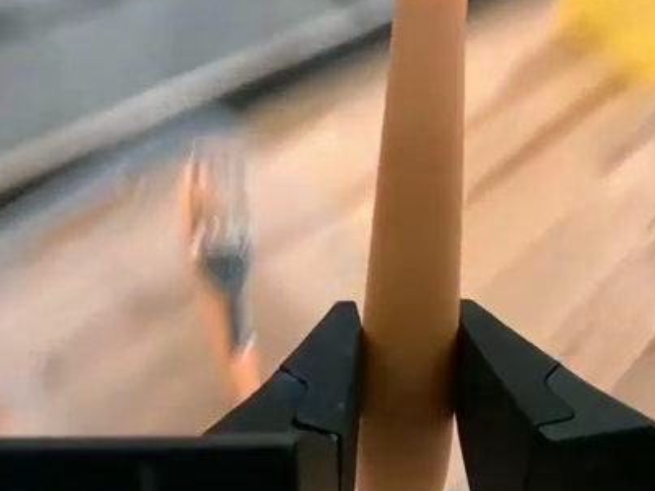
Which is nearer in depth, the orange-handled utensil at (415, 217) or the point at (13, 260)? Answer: the orange-handled utensil at (415, 217)
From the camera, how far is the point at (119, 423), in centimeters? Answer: 25.3 centimeters
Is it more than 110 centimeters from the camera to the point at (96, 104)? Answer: yes
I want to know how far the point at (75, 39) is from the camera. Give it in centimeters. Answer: 155.3 centimeters
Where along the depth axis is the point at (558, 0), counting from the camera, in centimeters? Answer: 44.6 centimeters
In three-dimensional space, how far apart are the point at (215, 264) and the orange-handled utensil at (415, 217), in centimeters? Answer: 22.2 centimeters
